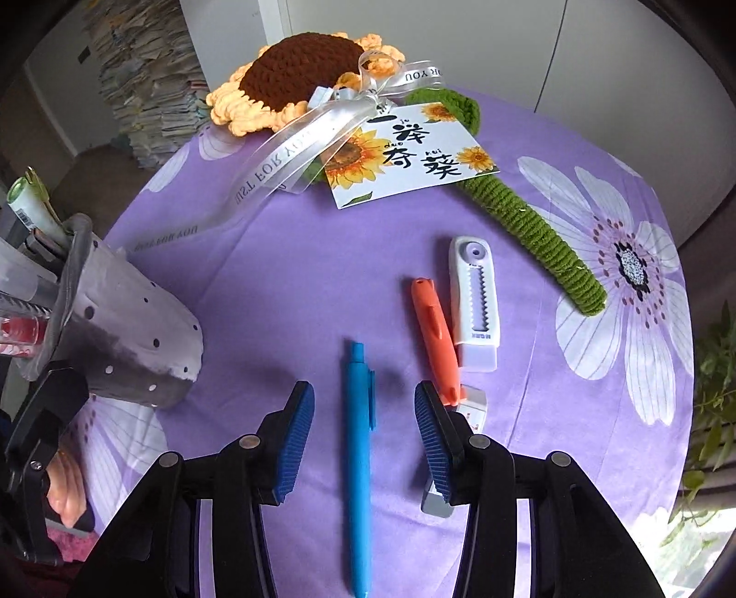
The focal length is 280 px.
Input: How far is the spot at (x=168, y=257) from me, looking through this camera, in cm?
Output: Close to 17.2 centimetres.
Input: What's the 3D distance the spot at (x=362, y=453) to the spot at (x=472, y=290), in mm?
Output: 97 millimetres
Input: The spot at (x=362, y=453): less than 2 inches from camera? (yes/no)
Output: no
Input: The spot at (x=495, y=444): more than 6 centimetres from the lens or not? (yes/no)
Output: yes
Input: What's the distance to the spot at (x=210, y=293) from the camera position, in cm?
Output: Roughly 15.8 centimetres from the viewpoint.
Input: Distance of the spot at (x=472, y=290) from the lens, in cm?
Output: Close to 13.9 centimetres.
